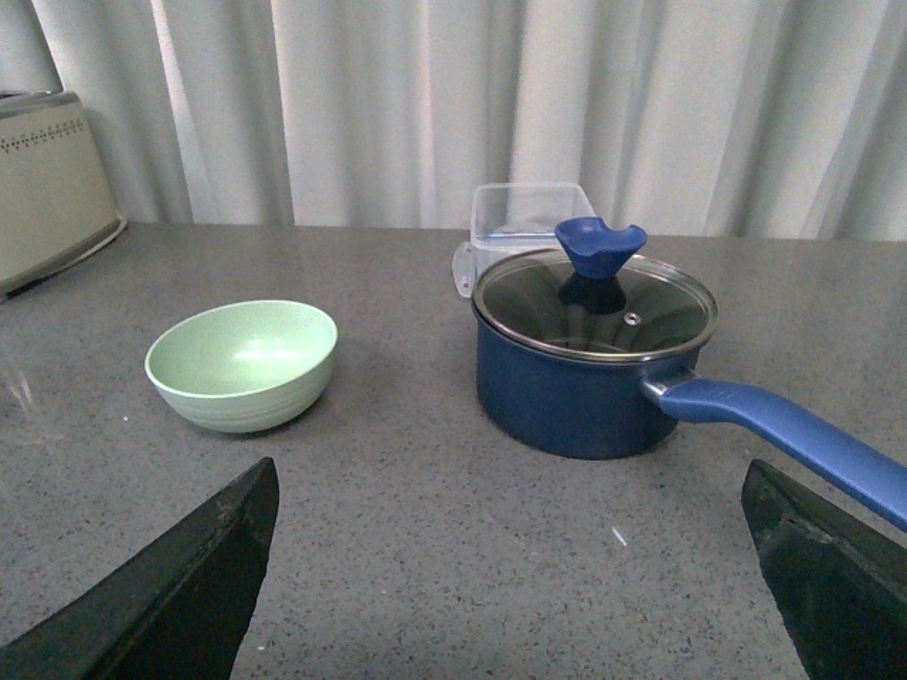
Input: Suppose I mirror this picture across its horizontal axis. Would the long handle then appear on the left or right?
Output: right
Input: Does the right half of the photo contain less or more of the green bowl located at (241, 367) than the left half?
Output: less
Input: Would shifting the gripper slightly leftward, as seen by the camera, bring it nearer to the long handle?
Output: no
